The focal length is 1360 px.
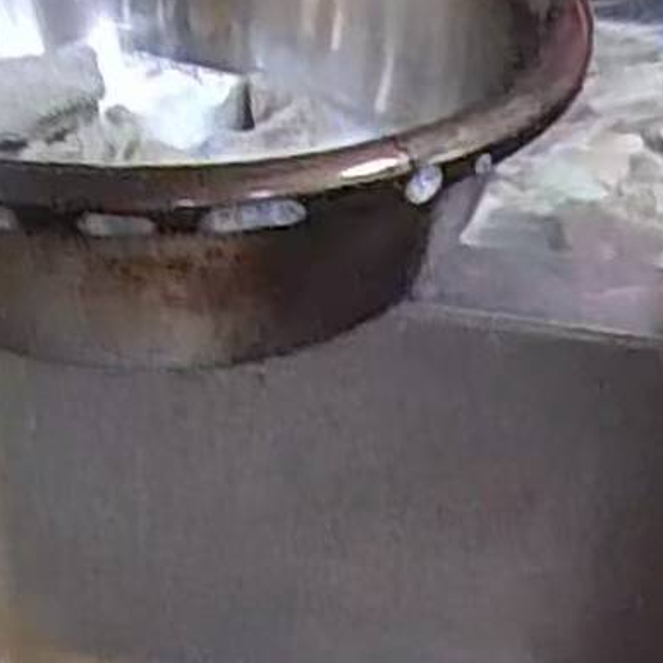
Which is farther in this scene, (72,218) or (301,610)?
(301,610)

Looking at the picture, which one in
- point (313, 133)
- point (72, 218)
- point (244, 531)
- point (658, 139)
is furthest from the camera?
point (658, 139)

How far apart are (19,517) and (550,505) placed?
0.811 feet

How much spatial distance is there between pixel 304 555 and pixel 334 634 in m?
0.045

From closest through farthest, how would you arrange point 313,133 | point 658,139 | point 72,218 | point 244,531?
point 72,218 < point 313,133 < point 244,531 < point 658,139

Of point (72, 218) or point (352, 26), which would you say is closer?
point (72, 218)

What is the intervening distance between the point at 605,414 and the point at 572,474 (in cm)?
3.6

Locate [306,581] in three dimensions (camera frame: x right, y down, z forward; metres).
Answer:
(-0.012, 0.117, 0.629)

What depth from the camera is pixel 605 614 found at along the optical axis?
1.999 feet

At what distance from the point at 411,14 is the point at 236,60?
0.085m

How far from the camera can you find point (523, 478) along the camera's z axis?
1.909 ft

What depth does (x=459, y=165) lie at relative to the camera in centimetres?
41.0

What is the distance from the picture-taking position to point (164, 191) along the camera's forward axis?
0.380 m

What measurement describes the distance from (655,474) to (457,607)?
0.116 meters

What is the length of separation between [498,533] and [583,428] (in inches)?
2.74

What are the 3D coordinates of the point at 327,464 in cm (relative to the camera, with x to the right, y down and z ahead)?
(-0.2, 5.8, 59.6)

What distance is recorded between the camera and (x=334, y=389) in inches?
22.42

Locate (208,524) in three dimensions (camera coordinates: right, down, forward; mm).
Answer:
(-56, 89, 622)

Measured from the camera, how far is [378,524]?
60.7cm

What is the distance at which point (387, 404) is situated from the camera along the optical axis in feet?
1.868

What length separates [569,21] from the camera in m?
0.503

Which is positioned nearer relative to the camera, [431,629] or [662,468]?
[662,468]

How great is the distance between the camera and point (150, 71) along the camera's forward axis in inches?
24.71
